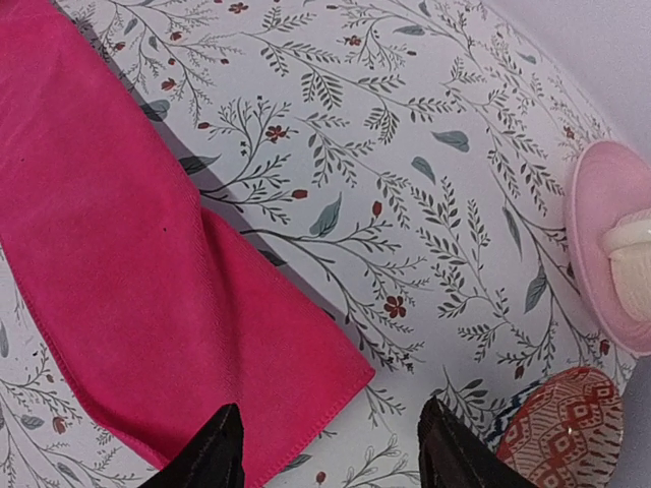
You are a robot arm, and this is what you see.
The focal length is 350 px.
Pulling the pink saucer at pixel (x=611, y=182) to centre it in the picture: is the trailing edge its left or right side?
right
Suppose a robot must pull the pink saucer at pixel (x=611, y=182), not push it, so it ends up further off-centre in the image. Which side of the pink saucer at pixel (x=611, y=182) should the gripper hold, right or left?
right
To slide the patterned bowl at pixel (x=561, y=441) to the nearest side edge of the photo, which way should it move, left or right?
right
